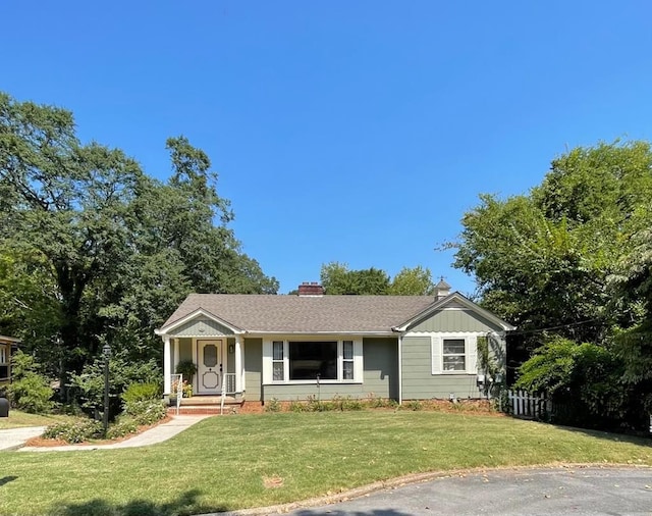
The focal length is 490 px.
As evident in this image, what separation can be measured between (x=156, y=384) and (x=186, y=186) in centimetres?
1439

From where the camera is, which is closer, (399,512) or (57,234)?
(399,512)

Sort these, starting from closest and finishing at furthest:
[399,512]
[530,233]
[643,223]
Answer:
[399,512] < [643,223] < [530,233]

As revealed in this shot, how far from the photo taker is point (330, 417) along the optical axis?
1435 cm

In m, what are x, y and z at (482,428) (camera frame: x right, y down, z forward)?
(3.83, 4.18, 11.92)

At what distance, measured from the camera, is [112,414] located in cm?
2302

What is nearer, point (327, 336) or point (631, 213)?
point (327, 336)

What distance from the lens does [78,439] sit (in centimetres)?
1091

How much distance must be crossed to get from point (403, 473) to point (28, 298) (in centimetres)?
2530

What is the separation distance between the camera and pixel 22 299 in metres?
26.3

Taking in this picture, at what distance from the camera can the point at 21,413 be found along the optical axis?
2028 cm

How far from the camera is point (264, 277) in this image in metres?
58.4

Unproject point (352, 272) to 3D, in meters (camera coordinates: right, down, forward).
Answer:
(2.72, 1.49, 49.00)

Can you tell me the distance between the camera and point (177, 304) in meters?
24.5

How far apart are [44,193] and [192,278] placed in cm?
877

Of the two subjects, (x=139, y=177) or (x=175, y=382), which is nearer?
(x=175, y=382)

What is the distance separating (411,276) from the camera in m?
50.1

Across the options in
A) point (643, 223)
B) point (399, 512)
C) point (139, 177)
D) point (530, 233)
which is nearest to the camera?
point (399, 512)

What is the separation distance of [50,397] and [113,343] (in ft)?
13.0

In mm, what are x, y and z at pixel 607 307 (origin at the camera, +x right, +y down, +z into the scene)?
(6962, 1221, 12023)

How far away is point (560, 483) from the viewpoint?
7328mm

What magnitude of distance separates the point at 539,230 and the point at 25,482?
54.3 ft

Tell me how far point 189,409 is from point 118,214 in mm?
11588
